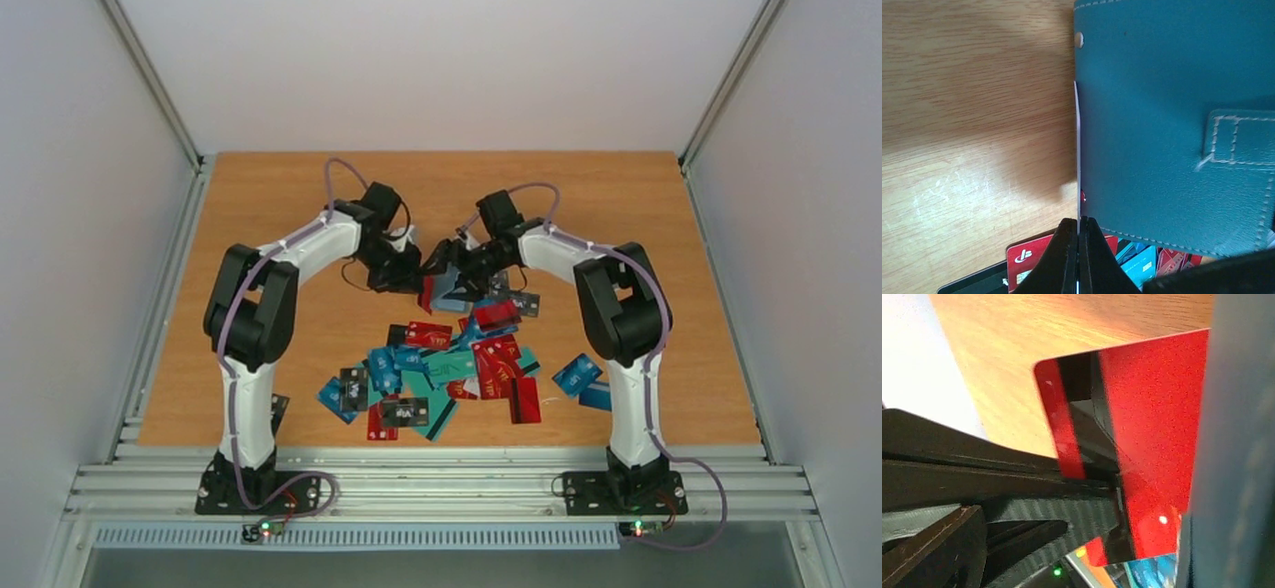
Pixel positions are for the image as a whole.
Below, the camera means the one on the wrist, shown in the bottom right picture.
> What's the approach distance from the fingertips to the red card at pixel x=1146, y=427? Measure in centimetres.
Approx. 1.6 cm
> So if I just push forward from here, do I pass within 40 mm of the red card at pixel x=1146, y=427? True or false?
True
